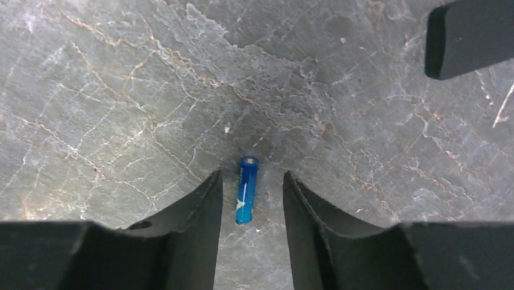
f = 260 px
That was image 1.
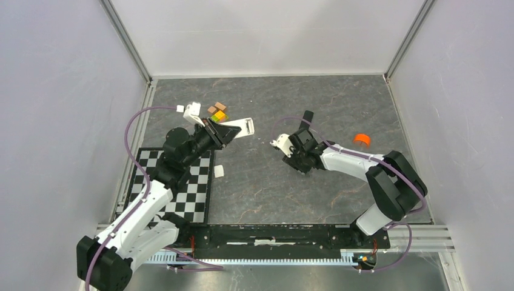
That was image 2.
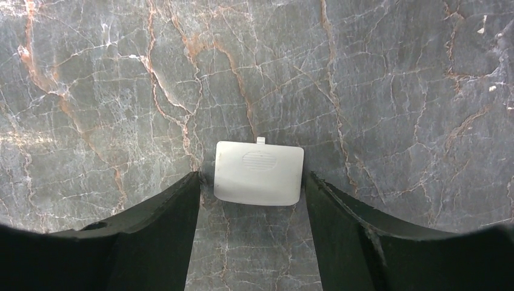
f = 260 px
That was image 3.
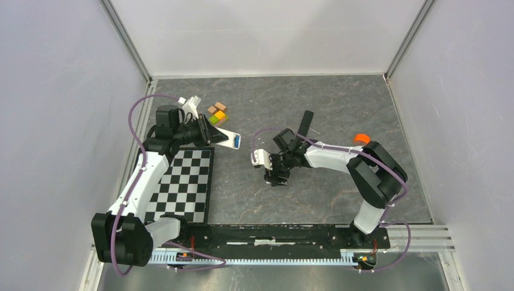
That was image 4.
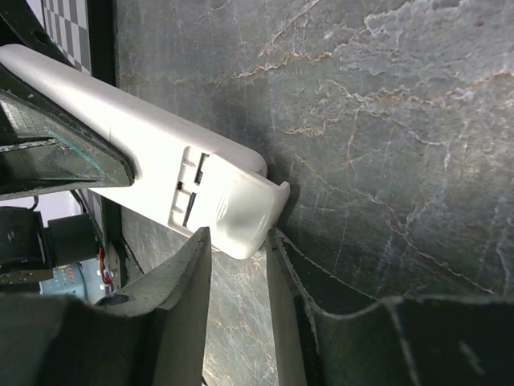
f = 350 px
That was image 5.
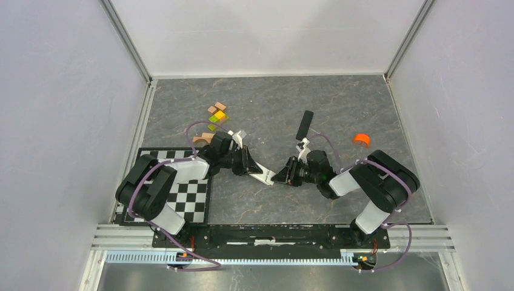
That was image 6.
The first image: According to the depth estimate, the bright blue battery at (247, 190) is 154 mm from the camera.
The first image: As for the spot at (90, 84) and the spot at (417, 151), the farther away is the spot at (417, 151).
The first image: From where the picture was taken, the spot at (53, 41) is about 108 mm away.
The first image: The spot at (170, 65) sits 121 mm from the camera.
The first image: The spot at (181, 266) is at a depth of 63 mm.
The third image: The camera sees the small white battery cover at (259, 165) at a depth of 146 mm.
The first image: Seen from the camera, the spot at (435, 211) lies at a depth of 211 mm.
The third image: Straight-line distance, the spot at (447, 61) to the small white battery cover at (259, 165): 116 mm.
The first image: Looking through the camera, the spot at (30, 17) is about 103 mm away.
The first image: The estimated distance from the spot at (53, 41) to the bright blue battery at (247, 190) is 115 mm.
